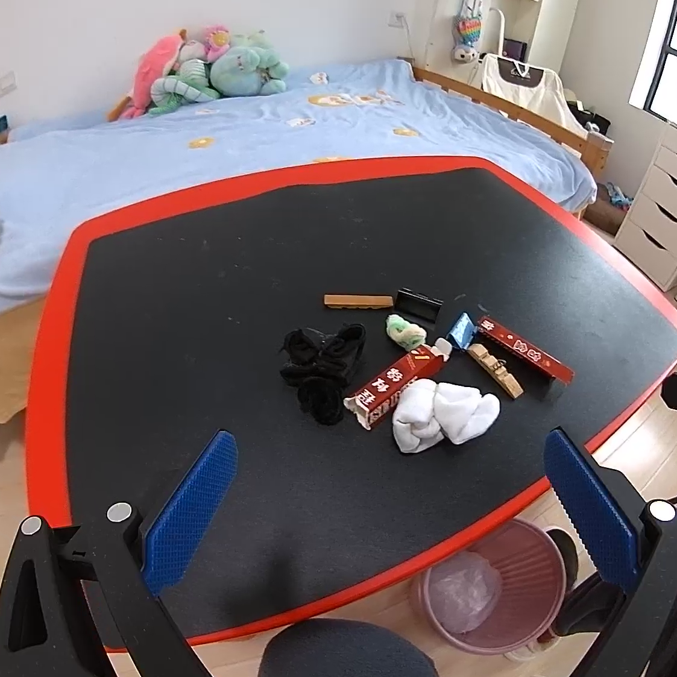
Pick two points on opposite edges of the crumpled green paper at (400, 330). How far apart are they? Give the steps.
Real size ~ 3.5 cm
Opposite edges: (386, 320), (422, 345)
Size in pixels = sqrt((422 - 386)**2 + (345 - 320)**2) = 44 px
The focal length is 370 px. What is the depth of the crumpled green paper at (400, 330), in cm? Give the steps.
Distance from the camera = focal length * real size / size in pixels = 370 * 3.5 / 44 = 29.4 cm
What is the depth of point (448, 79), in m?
1.263
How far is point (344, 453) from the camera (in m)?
0.232
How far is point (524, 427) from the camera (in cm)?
26.2
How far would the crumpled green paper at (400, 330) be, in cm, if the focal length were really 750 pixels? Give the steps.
Distance from the camera = focal length * real size / size in pixels = 750 * 3.5 / 44 = 59.7 cm
